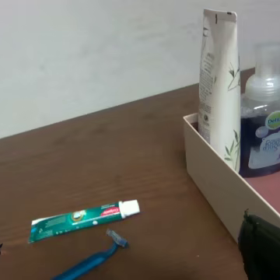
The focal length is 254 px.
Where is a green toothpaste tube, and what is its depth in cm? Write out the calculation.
Pixel: (83, 219)
Edge pixels: (30, 231), (138, 203)
Size in pixels = sqrt((138 - 30)**2 + (231 - 203)**2) = 112 px
Actual size ~ 14.5 cm
Depth = focal length * actual size / size in pixels = 254 * 14.5 / 112 = 32.9 cm
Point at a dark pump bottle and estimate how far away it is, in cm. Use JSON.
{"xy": [268, 116], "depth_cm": 28.4}
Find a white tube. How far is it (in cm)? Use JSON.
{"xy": [220, 85], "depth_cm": 24.1}
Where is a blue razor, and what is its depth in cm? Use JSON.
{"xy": [95, 259], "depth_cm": 27.5}
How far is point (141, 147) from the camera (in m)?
0.451
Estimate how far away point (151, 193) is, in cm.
34.9
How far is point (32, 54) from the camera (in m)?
0.530
